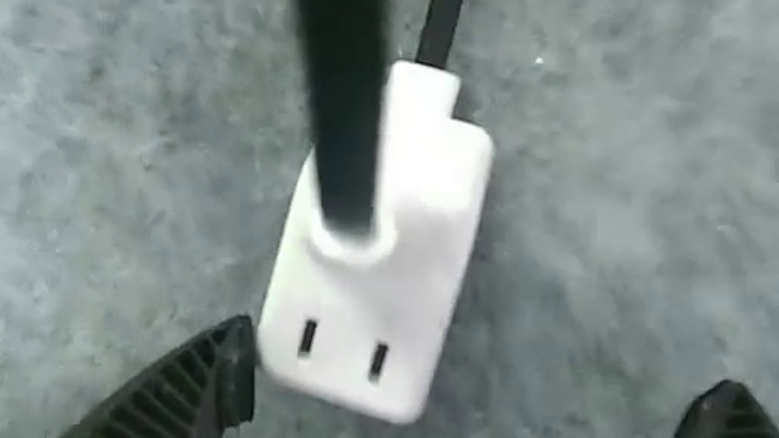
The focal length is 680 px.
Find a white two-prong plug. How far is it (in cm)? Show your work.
Pixel: (355, 314)
Edge pixels: (331, 401), (426, 67)
Apparent span = √((426 - 331)² + (401 - 67)²) = 347 px
Actual span ≈ 5.7 cm
Depth = focal length × actual span / apparent span = 680 × 5.7 / 347 = 11.2 cm
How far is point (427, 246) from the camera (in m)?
0.107
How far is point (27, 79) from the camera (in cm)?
13.7
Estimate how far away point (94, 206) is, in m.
0.137
